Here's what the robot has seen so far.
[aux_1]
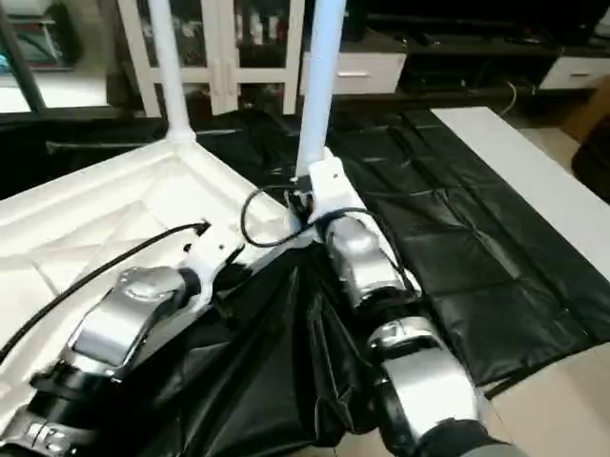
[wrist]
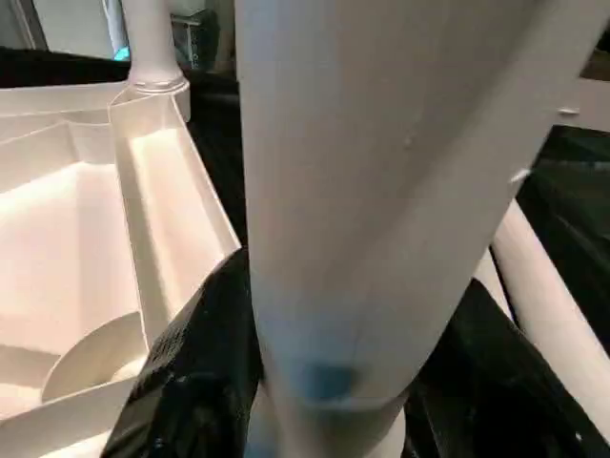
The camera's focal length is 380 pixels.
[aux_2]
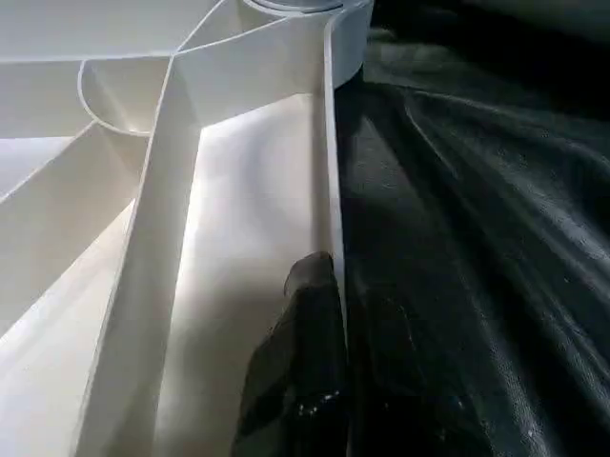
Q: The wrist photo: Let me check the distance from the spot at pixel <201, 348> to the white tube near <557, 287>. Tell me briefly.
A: 7.7 inches or so.
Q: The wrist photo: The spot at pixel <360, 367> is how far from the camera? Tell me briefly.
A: About 2.8 inches.
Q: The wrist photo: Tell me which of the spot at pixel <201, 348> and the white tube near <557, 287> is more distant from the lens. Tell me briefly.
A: Looks like the white tube near <557, 287>.
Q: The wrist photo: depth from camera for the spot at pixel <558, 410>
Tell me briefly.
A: 2.2 inches from the camera.
